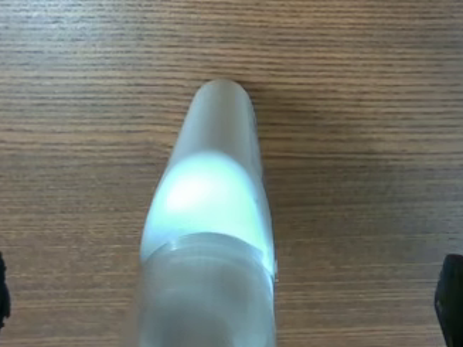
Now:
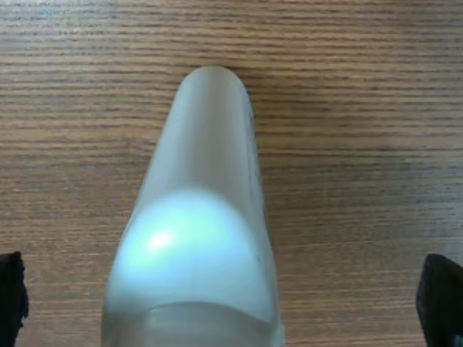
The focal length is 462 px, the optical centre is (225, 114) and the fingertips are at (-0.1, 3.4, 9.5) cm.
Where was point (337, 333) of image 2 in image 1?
[332, 324]
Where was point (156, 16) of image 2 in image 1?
[175, 38]
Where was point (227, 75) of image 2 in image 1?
[234, 86]
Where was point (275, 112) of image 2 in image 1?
[275, 120]
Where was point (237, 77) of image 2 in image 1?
[242, 88]
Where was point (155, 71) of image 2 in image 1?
[173, 84]
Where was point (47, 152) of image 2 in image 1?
[80, 153]
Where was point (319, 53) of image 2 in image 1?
[311, 69]
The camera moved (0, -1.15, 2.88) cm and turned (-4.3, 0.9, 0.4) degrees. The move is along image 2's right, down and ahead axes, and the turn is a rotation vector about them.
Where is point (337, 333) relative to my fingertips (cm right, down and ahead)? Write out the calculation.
Match in image 1: (332, 324)
Lens distortion: small
Without the rotation = (332, 324) rotated by (4.3, -0.9, -0.4) degrees = (323, 282)
Parallax in y = 282 - 333 = -51 px
Pixels from centre = 282 - 114 = 168 px
Depth = (focal length * move down - pixels from centre * move ahead) / parallax = (462 * (-1.15) - 168 * 2.88) / (-51) = (-531.3 - 483.84) / (-51) = -1015.14 / (-51) = 19.9 cm
Right of the camera = (x - centre x) * depth / focal length = (337 - 225) * 19.9 / 462 = 4.8 cm
Down from the camera = (y - centre y) * depth / focal length = (333 - 114) * 19.9 / 462 = 9.4 cm
Offset = (right, down, depth) - fingertips = (4.8, 9.4, 19.9) - (-0.1, 3.4, 9.5) = (4.9, 6.0, 10.4) cm
Between the fingers? no
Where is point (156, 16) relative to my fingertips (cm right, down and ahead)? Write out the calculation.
Match in image 1: (175, 38)
Lens distortion: small
Without the rotation = (175, 38) rotated by (4.3, -0.9, -0.4) degrees = (166, 2)
Parallax in y = 2 - 16 = -14 px
Pixels from centre = 2 - 114 = -112 px
Depth = (focal length * move down - pixels from centre * move ahead) / parallax = (462 * (-1.15) - (-112) * 2.88) / (-14) = (-531.3 - (-322.56)) / (-14) = -208.74 / (-14) = 14.9 cm
Right of the camera = (x - centre x) * depth / focal length = (156 - 225) * 14.9 / 462 = -2.2 cm
Down from the camera = (y - centre y) * depth / focal length = (16 - 114) * 14.9 / 462 = -3.2 cm
Offset = (right, down, depth) - fingertips = (-2.2, -3.2, 14.9) - (-0.1, 3.4, 9.5) = (-2.1, -6.6, 5.4) cm
Between the fingers? no
